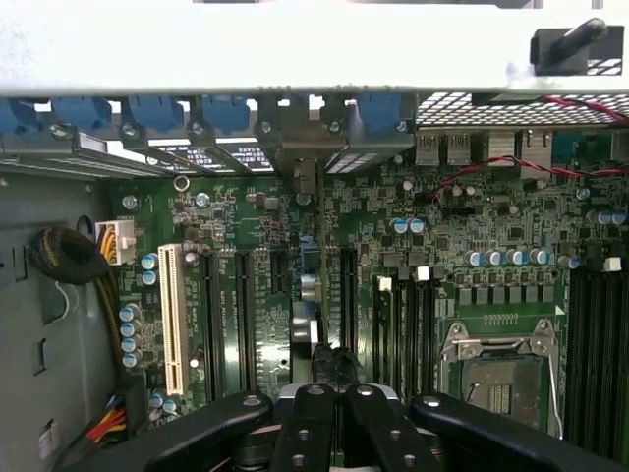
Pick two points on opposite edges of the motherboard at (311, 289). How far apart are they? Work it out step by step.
Physical span ≈ 28.1 cm
Endpoints: (119, 284), (583, 297)
Span in the image = √((583 - 119)² + (297 - 284)²) = 464 px
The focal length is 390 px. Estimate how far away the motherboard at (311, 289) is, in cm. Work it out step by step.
Depth = focal length · physical span / span in the image = 390 · 28.1 / 464 = 23.6 cm
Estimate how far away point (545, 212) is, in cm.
23.4
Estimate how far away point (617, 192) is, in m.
0.24
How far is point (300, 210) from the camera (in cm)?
22.7
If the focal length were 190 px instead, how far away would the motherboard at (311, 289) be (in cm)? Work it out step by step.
Depth = focal length · physical span / span in the image = 190 · 28.1 / 464 = 11.5 cm
